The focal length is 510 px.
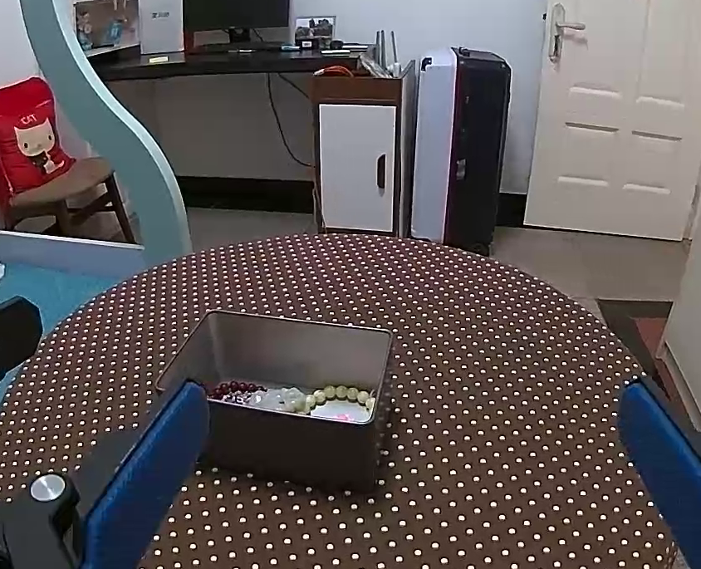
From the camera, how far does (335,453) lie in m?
0.30

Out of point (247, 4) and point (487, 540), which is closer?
point (487, 540)

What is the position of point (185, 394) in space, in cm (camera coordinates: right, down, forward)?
(-3.5, 2.3, 10.2)

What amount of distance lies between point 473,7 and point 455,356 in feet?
6.52

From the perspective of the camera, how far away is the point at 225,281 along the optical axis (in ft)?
1.84

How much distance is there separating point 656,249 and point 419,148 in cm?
125.8

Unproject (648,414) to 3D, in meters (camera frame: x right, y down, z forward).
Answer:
(0.059, 0.028, 0.088)

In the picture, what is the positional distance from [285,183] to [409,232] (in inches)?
31.25

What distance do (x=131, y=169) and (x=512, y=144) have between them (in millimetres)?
1773

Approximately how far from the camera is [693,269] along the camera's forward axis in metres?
1.20

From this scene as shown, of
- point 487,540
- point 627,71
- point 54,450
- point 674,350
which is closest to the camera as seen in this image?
point 487,540

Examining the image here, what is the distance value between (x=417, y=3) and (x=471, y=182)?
0.85 meters

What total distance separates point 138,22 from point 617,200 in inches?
97.34

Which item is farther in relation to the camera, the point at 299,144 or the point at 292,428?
the point at 299,144

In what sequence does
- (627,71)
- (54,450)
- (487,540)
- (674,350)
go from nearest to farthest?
(487,540), (54,450), (674,350), (627,71)

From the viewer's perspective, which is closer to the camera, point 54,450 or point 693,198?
point 54,450

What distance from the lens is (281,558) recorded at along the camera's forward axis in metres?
0.28

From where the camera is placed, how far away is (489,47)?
1993 millimetres

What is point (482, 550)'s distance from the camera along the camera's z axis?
279 mm

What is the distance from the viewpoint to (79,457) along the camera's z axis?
34.0cm

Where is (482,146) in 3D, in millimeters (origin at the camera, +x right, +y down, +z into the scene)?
(479, -504, 1789)

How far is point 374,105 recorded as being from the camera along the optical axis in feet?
5.35

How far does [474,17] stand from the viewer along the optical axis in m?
1.95
